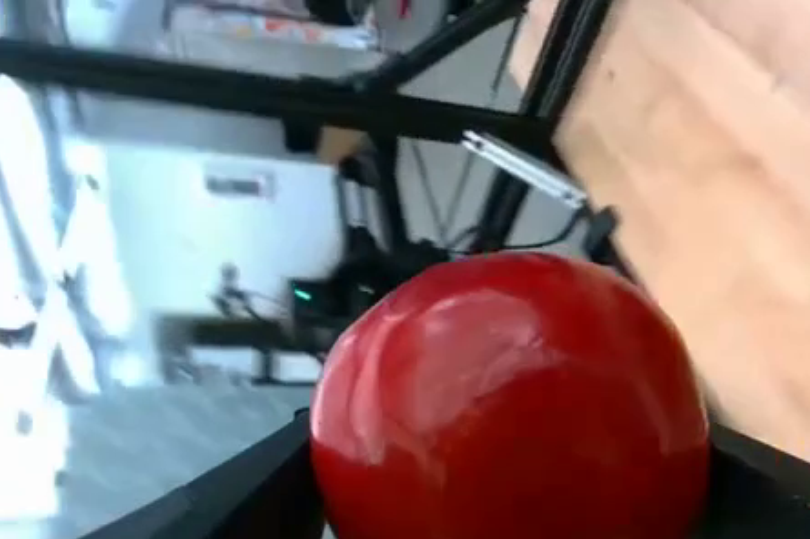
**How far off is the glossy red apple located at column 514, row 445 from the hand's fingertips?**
Around 35 millimetres, I'd say.

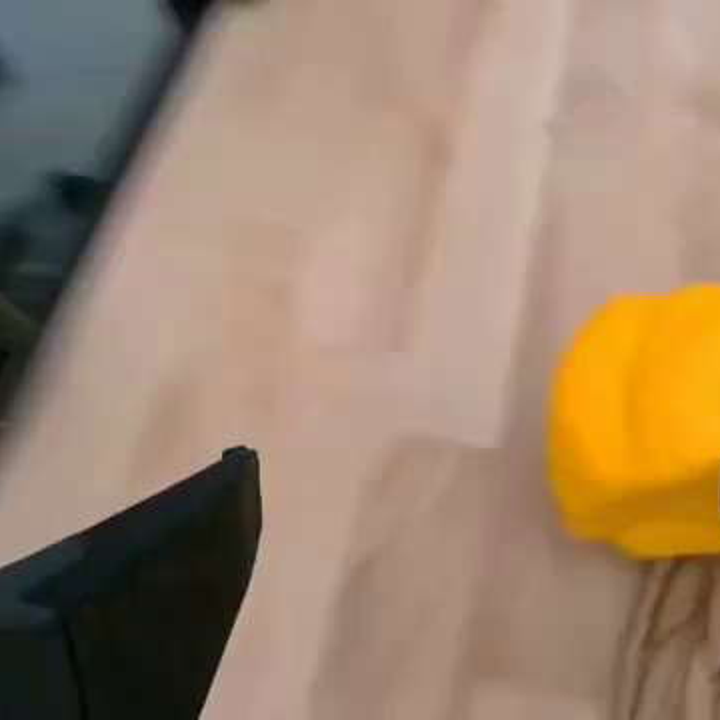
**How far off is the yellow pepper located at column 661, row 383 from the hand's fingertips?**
Around 91 millimetres, I'd say.

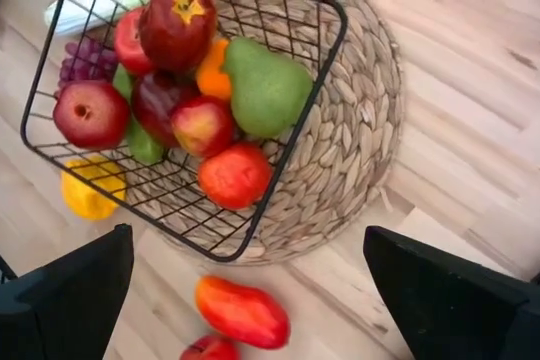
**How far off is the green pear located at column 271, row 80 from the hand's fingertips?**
Around 204 millimetres, I'd say.

